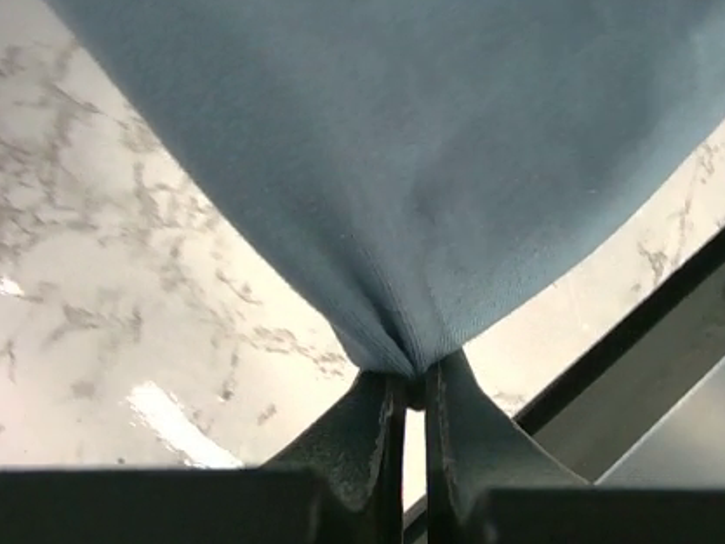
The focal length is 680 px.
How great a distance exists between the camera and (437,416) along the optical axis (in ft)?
0.313

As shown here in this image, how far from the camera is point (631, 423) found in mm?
503

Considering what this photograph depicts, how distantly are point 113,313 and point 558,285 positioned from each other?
0.235 meters

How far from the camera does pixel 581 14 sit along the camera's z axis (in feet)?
0.705

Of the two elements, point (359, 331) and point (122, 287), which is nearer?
point (359, 331)

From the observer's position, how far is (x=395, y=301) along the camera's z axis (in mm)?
133

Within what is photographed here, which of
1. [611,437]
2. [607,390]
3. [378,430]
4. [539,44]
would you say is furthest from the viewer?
[611,437]

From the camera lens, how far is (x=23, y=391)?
231 millimetres

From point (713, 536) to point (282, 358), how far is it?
26.1 centimetres

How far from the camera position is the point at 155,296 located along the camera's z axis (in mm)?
240

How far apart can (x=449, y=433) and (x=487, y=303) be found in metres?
0.062

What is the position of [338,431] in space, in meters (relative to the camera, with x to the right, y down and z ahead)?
(-0.003, 0.021, 0.091)

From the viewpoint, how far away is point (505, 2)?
0.692ft

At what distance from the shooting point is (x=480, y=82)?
21.0cm

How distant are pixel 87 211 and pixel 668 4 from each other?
198mm

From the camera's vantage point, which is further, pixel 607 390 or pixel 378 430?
pixel 607 390

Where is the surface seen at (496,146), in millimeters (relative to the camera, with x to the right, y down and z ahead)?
(42, -39, 211)
